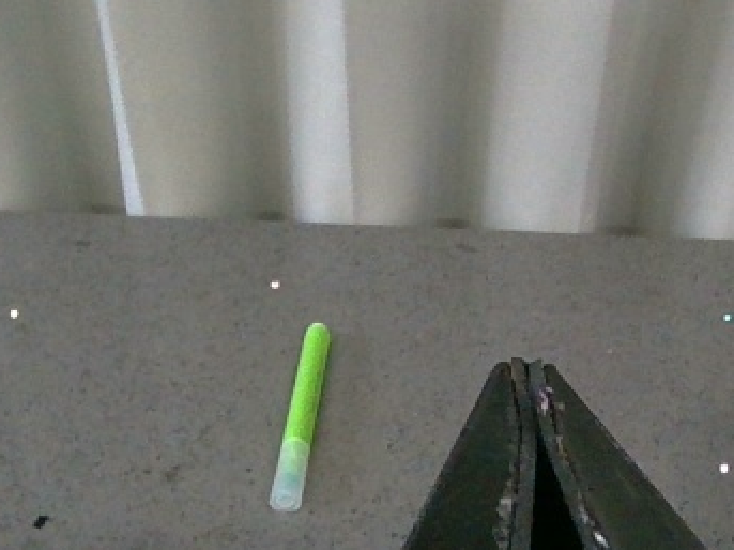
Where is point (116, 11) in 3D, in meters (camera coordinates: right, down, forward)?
(-0.164, -0.174, 0.564)

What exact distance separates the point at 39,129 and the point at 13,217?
0.229 ft

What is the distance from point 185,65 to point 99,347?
206 mm

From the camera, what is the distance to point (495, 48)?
1.948 ft

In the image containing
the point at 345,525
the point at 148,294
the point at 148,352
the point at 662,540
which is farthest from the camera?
the point at 148,294

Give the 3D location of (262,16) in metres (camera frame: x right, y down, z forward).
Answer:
(-0.074, -0.184, 0.603)

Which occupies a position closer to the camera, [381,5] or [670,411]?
[670,411]

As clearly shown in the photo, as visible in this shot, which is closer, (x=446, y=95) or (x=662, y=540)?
(x=662, y=540)

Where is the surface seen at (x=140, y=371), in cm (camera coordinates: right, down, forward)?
(-13.4, 5.7, 52.7)

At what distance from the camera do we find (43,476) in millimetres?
460

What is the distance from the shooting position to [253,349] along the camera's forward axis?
0.542 metres

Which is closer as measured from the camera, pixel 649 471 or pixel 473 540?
pixel 473 540

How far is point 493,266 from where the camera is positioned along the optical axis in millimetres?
616

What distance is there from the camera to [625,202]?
68.2cm

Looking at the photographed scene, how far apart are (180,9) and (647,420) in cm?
40.3

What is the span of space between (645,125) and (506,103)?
0.121 meters

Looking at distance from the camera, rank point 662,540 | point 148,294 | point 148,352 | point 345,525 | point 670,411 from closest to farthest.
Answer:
1. point 662,540
2. point 345,525
3. point 670,411
4. point 148,352
5. point 148,294

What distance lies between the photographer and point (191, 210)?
68.4 centimetres

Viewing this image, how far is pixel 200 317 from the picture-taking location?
56.9 cm

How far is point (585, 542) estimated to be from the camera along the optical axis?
70mm

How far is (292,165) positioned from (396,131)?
0.090 metres

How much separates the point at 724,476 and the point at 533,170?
261 millimetres

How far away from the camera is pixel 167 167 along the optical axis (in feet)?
2.135
